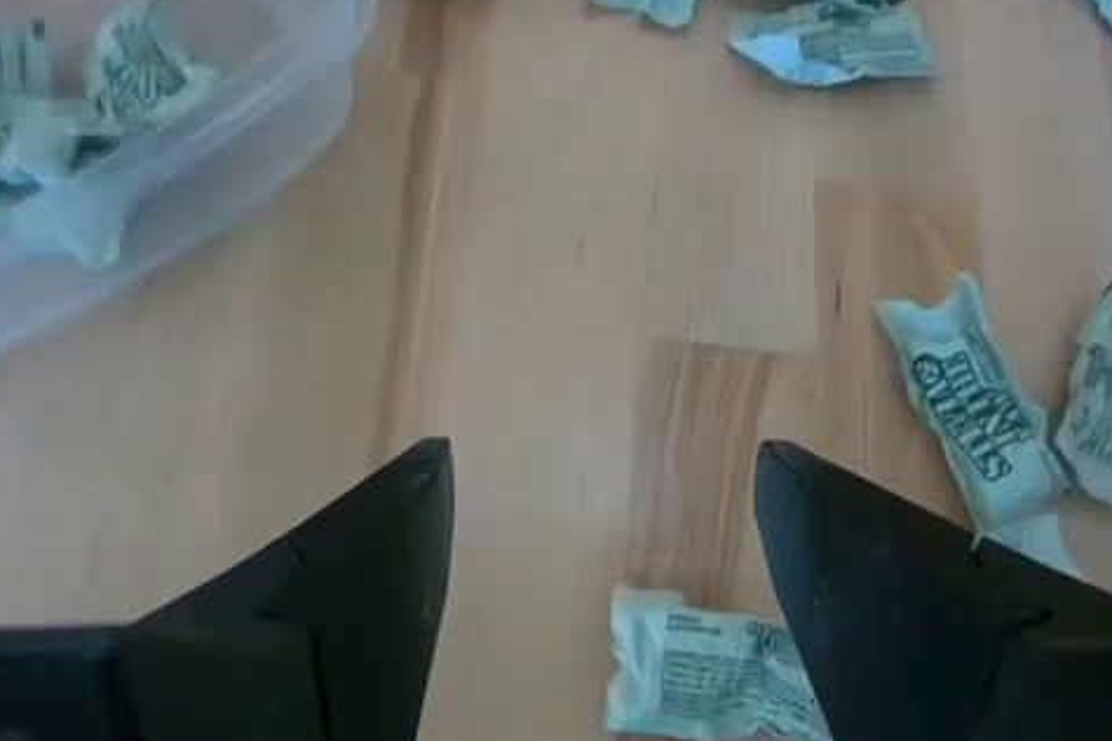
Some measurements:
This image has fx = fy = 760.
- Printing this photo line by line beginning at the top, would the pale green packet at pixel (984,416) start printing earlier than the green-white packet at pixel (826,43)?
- no
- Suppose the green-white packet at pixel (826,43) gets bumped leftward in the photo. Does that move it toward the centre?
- yes
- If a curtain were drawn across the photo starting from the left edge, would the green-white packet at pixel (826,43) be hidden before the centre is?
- no
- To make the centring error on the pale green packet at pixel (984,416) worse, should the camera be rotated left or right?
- left
